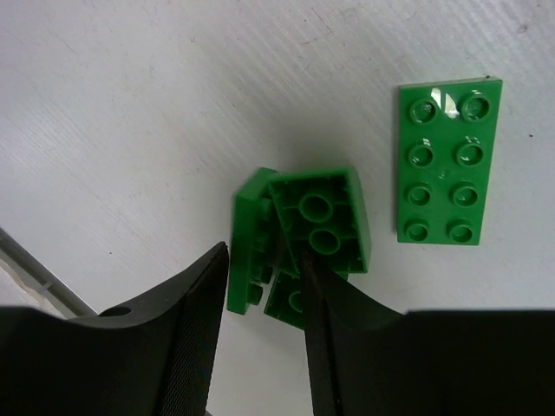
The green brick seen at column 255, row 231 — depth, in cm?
Roughly 13.7 centimeters from the viewpoint.
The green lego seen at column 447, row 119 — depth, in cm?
Roughly 11.8 centimeters from the viewpoint.
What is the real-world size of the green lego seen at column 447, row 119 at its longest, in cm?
Approximately 6.3 centimeters.
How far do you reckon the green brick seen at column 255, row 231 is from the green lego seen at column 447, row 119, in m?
approx 0.082 meters
